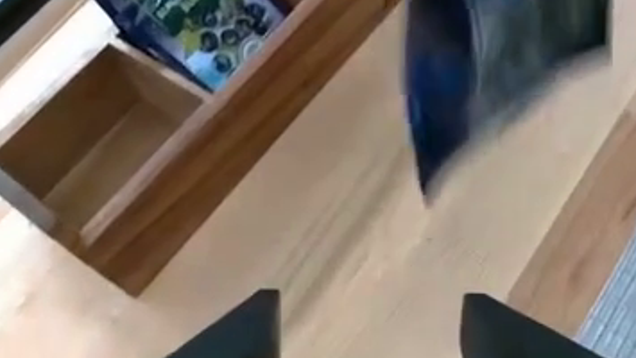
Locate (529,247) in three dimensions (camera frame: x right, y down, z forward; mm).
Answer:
(88, 29, 239)

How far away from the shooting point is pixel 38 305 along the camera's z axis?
0.265m

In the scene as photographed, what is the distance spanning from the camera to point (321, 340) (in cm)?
23.4

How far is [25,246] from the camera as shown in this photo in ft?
0.929

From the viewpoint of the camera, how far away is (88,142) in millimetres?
290

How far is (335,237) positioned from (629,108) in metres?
0.147

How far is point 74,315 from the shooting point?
0.851ft

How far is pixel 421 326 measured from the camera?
230 millimetres

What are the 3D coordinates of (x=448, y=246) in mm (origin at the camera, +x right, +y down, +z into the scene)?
(56, 29, 246)

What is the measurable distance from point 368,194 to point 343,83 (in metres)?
0.066

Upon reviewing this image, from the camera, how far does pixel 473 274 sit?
0.238m

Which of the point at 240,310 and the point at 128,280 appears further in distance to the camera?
the point at 128,280

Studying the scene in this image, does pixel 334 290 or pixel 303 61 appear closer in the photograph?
pixel 334 290

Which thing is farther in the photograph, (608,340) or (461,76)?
(608,340)

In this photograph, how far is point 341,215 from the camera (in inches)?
10.31

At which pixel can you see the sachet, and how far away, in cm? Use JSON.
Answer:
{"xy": [506, 18], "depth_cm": 12.5}

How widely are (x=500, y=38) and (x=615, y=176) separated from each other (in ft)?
0.506

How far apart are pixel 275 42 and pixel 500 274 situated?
0.454 ft
